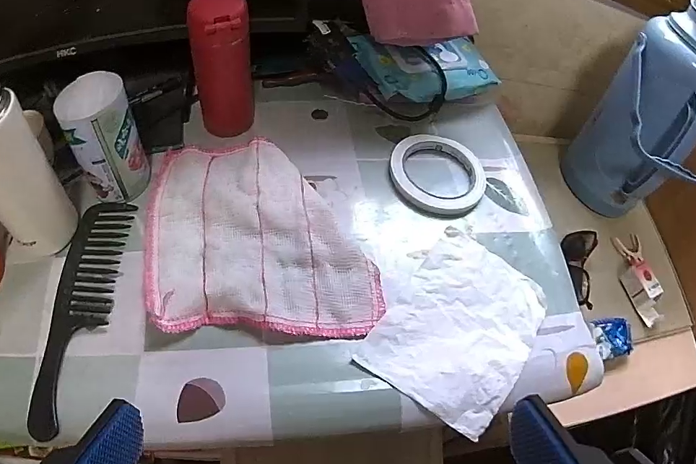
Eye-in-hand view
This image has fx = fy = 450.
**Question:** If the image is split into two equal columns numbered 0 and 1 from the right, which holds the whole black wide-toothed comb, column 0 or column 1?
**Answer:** column 1

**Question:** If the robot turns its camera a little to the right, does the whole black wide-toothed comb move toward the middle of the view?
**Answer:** no

